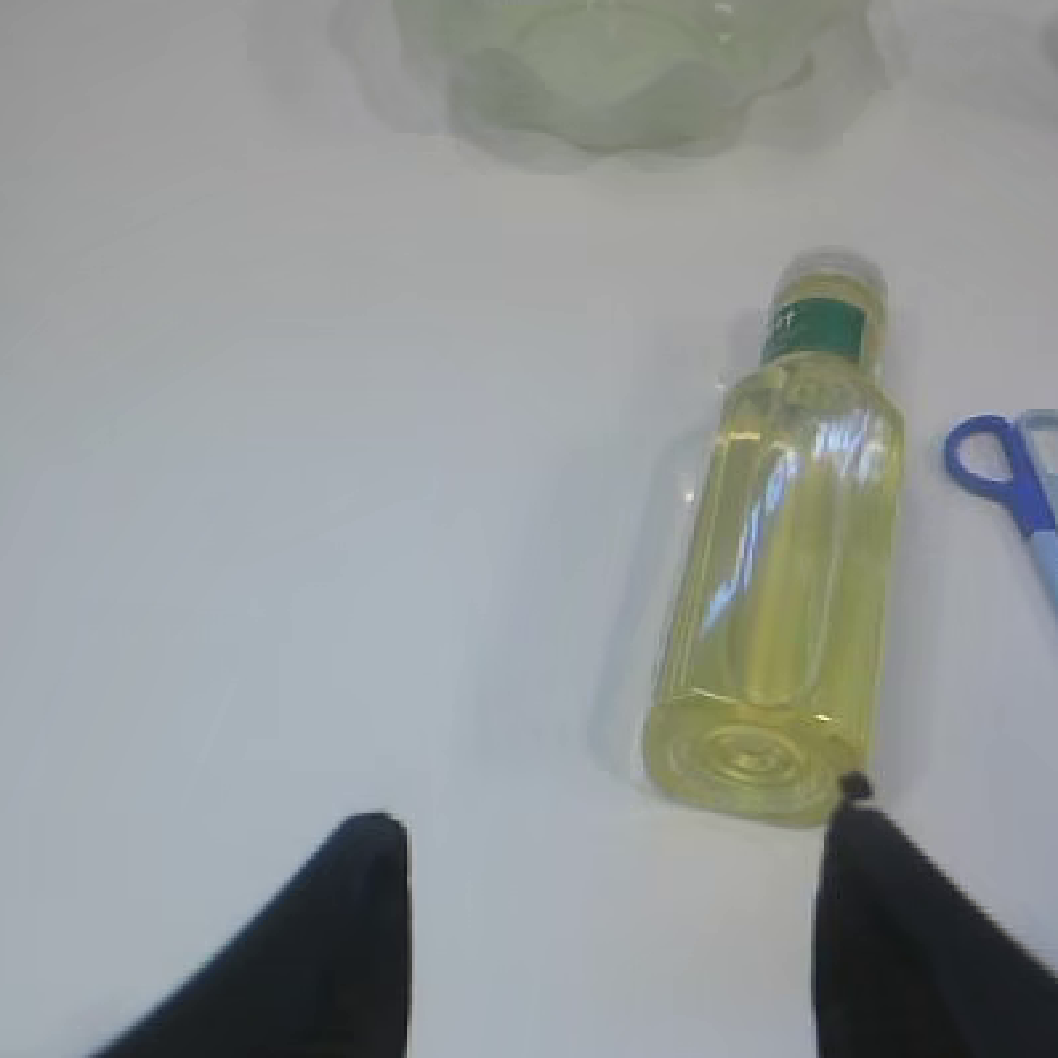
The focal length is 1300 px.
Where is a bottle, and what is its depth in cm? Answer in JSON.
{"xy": [761, 713], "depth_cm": 34.4}
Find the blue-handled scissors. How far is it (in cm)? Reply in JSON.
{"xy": [1040, 495], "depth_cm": 45.1}
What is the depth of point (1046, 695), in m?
0.41
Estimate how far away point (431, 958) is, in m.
0.35
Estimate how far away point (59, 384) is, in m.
0.48
